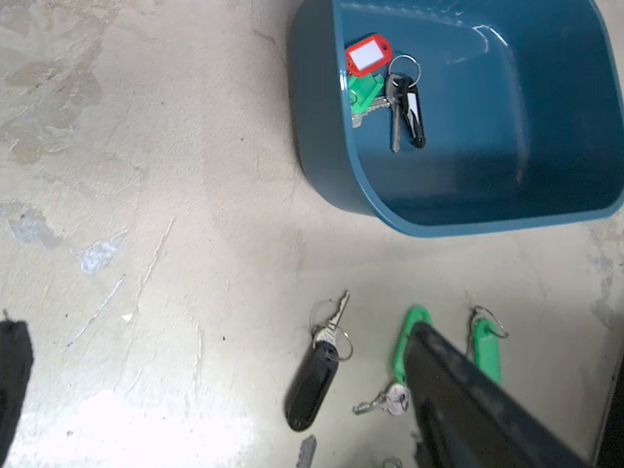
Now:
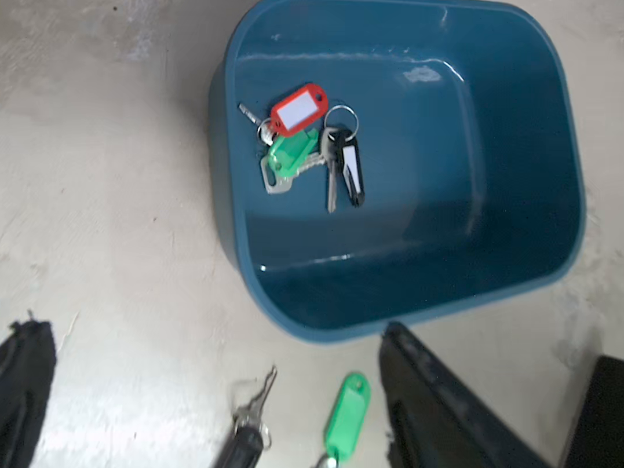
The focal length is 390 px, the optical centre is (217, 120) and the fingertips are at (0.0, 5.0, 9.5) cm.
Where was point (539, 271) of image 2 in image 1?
[591, 208]
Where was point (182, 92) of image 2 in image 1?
[265, 28]
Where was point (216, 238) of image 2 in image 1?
[296, 163]
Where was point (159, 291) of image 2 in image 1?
[245, 205]
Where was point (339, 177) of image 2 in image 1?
[402, 120]
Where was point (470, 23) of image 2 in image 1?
out of view
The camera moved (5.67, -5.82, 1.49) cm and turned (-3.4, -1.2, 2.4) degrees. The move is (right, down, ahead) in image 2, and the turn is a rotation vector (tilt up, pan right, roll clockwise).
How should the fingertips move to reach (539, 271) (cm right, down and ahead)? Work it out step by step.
Match in image 1: (591, 208)
Lens distortion: small
Corrected for the turn = (591, 208) rotated by (3.4, 1.2, -2.4) degrees = (606, 170)
Shift in y = 170 - 271 = -101 px
Pixels from centre = 170 - 120 = 50 px
Depth = (focal length · move down - pixels from centre · move ahead) / shift = (390 · (-5.82) - 50 · 1.49) / (-101) = (-2269.8 - 74.5) / (-101) = -2344.3 / (-101) = 23.2 cm
Right of the camera ≈ 19.3 cm
Down from the camera ≈ 8.4 cm
From the fingertips = (right, down, depth) - fingertips = (19.3, 8.4, 23.2) - (0.0, 5.0, 9.5) = (19.3, 3.4, 13.7) cm
Between the fingers? no
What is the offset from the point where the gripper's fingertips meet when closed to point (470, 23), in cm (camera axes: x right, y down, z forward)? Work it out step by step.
Match in image 1: out of view, so can't triangulate
Estimated depth ≈ 26.1 cm
Right of the camera ≈ 17.1 cm
Down from the camera ≈ -6.1 cm
From the fingertips = (right, down, depth) - fingertips = (17.1, -6.1, 26.1) - (0.0, 5.0, 9.5) = (17.1, -11.1, 16.6) cm
Between the fingers? no
